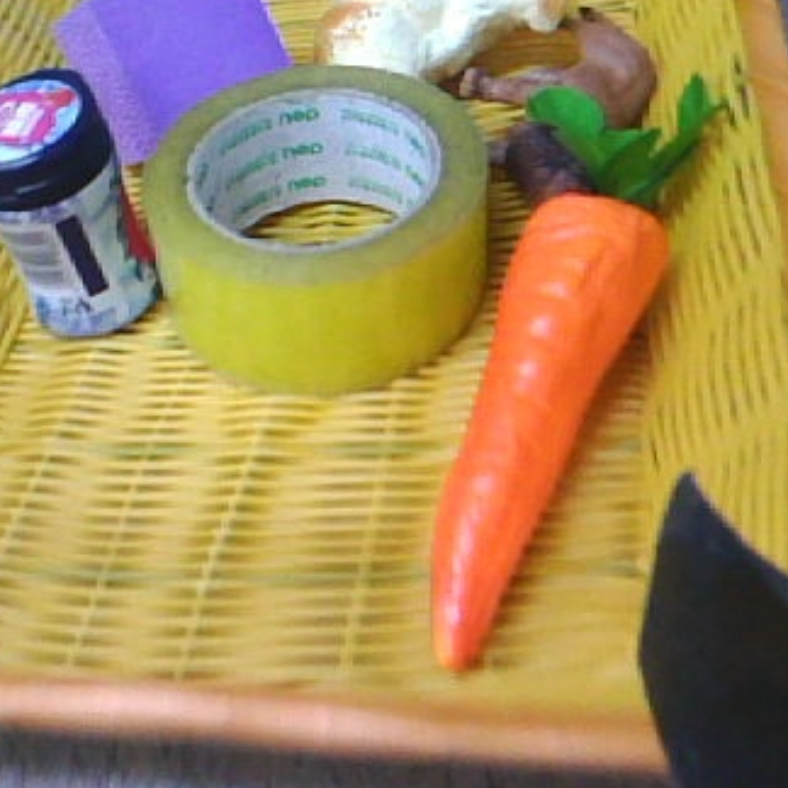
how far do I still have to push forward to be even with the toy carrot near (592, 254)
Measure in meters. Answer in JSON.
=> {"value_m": 0.219}
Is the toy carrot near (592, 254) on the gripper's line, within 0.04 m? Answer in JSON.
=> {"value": false}
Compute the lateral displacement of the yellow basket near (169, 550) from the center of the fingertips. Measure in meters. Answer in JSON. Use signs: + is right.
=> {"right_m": -0.033}
